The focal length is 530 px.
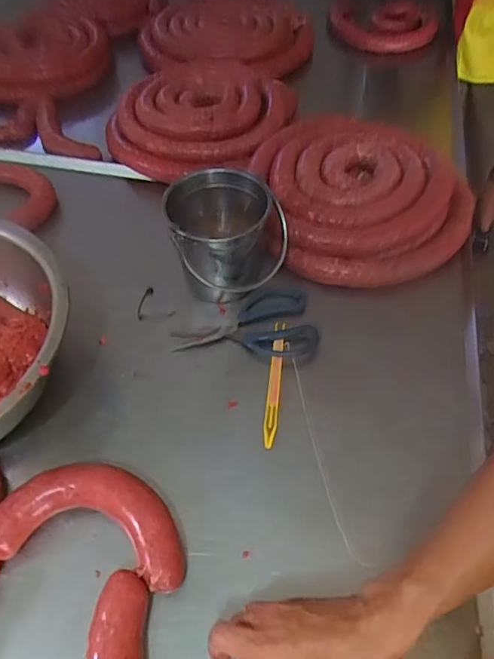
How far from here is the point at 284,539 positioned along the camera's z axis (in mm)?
547

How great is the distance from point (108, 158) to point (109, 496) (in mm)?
580

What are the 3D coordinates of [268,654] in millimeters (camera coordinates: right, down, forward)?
(17, 251, 409)

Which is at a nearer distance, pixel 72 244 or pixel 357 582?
pixel 357 582

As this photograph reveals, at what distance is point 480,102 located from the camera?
3.617ft

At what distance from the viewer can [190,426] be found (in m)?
0.618

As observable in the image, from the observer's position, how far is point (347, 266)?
2.422 ft

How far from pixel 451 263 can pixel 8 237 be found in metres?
0.599

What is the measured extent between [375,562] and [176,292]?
413 millimetres

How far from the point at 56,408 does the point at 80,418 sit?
1.22 inches

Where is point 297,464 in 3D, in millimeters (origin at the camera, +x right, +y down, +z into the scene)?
(57, 152, 596)

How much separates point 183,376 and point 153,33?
2.374 ft

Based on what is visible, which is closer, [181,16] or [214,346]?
[214,346]

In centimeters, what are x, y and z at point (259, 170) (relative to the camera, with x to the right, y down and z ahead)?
(2.0, -25.8, 86.1)

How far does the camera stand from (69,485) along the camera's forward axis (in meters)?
0.540

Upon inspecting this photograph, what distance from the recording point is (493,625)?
1.580ft

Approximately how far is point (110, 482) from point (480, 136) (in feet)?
3.533

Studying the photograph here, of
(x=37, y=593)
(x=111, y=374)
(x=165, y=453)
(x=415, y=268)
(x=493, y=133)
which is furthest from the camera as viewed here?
(x=493, y=133)

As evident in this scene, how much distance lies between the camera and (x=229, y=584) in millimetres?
524

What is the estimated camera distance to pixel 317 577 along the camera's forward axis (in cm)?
53.0

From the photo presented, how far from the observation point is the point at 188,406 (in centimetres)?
63.7

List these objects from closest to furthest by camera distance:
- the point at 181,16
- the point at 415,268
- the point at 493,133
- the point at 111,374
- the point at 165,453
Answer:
1. the point at 165,453
2. the point at 111,374
3. the point at 415,268
4. the point at 181,16
5. the point at 493,133

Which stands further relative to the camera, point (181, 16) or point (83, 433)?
point (181, 16)
